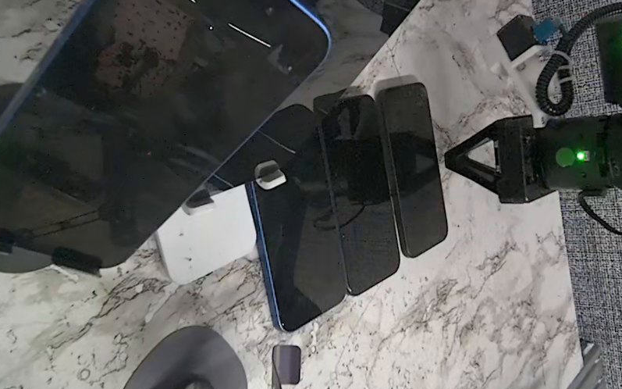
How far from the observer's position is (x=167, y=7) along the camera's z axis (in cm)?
15.5

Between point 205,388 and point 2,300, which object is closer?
point 2,300

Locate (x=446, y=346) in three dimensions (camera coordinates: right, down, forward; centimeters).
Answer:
(13.5, 13.8, 52.0)

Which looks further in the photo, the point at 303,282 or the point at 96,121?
the point at 303,282

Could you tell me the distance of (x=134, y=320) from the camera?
12.03 inches

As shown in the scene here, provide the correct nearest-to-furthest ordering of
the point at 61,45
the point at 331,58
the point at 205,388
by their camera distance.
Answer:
the point at 61,45
the point at 331,58
the point at 205,388

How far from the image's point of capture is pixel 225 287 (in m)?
0.348

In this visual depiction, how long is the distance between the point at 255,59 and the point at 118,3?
0.046 metres

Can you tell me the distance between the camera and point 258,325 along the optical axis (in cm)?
36.5

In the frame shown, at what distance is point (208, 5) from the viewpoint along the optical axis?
158mm

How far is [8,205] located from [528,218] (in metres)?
0.606

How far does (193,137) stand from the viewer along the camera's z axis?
0.639ft

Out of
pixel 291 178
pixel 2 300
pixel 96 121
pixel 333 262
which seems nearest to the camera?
pixel 96 121

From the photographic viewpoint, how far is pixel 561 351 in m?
0.709

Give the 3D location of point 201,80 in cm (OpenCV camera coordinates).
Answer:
(-3.6, -3.6, 17.7)

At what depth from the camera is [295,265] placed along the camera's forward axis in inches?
14.84

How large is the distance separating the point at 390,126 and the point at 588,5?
46.4 centimetres

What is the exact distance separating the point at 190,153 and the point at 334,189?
0.717 ft

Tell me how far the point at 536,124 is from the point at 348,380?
25.6 cm

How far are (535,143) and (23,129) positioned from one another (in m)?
0.380

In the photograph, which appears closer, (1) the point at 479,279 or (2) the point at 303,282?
(2) the point at 303,282

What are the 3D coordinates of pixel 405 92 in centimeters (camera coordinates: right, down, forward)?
(9.0, -8.9, 47.8)

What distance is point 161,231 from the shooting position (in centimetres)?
30.9
